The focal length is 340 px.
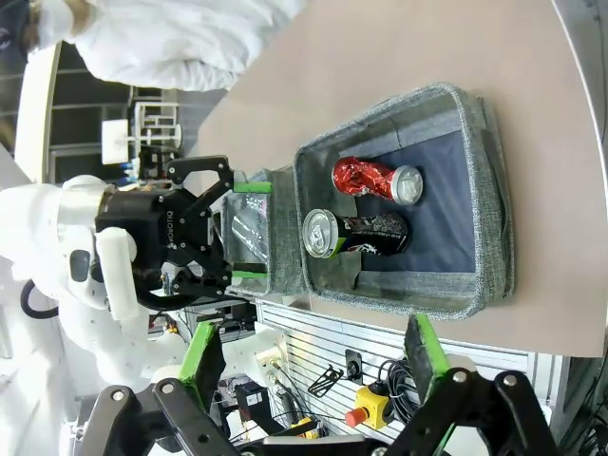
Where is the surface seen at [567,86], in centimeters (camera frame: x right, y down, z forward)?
(24.9, -14.0, 23.7)

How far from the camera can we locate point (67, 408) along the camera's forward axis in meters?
3.815

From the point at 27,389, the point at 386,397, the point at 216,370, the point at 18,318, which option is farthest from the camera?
the point at 18,318

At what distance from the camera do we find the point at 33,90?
400.3 centimetres

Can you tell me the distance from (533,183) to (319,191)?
31.4cm

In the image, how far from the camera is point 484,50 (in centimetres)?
30.8

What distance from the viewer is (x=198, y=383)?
10.5cm

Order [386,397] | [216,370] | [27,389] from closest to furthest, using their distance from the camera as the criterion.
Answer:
[216,370] → [386,397] → [27,389]

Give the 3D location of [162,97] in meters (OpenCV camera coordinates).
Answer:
(-2.399, -2.326, 5.218)

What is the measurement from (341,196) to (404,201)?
150mm

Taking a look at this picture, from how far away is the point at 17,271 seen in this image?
9.940 ft

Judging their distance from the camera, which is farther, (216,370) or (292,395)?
(292,395)

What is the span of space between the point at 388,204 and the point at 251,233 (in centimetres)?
44.1

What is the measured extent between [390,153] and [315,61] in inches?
10.38

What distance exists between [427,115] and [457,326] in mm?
254

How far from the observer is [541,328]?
0.945 feet

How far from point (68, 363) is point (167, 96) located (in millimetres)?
4817

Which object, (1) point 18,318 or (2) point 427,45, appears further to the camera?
(1) point 18,318

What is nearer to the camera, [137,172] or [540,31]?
[540,31]

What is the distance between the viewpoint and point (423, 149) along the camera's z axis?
0.397 meters

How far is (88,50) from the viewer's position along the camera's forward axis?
0.800 meters

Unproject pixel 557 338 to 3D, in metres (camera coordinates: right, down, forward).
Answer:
(0.255, 0.105, 0.271)

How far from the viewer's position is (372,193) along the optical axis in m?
0.451
